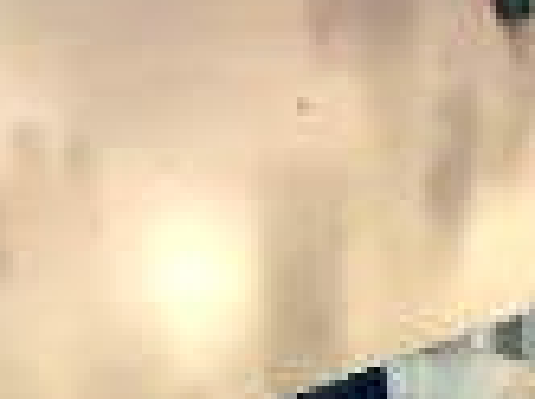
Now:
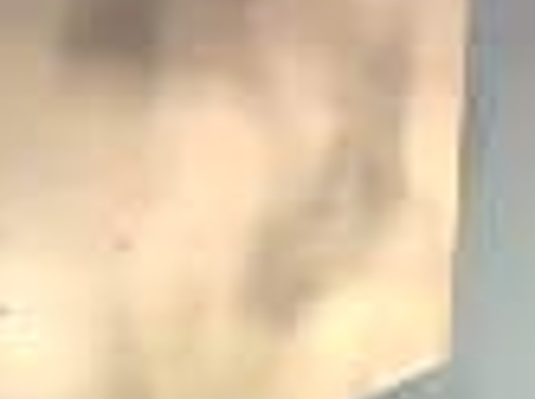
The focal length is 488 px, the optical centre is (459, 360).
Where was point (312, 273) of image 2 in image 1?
[498, 175]
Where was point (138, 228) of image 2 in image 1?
[320, 92]
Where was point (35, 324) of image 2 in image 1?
[208, 184]
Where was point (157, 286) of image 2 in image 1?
[340, 155]
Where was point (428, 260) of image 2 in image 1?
out of view
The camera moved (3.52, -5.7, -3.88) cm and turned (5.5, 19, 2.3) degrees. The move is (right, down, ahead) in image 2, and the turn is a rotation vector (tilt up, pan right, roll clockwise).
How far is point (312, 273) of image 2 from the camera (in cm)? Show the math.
Same point in image 1: (498, 175)
Lens distortion: too large to triangulate
Depth by eye ≈ 50.0 cm
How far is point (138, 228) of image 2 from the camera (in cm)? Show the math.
Same point in image 1: (320, 92)
Lens distortion: too large to triangulate
Depth by eye ≈ 31.9 cm
